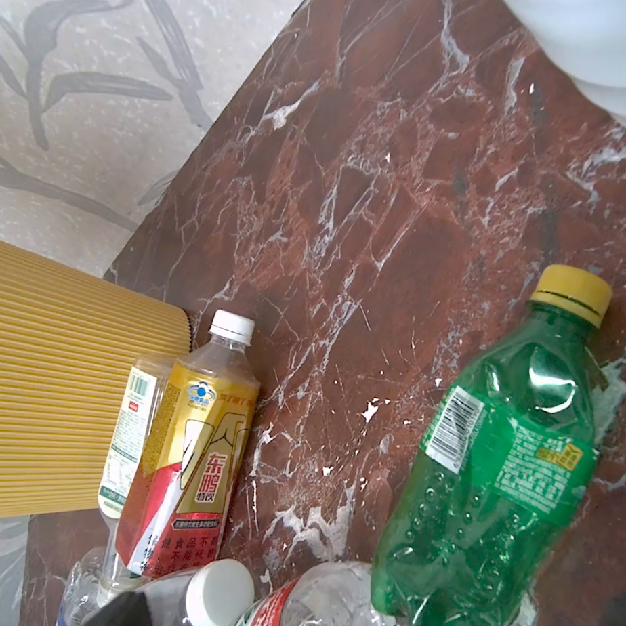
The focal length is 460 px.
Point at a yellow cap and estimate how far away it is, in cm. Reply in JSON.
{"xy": [568, 288], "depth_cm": 18.8}
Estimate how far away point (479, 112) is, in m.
0.273
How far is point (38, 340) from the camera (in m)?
0.358
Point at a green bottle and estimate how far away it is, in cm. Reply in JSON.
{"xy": [504, 463], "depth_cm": 19.2}
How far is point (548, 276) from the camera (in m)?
0.197
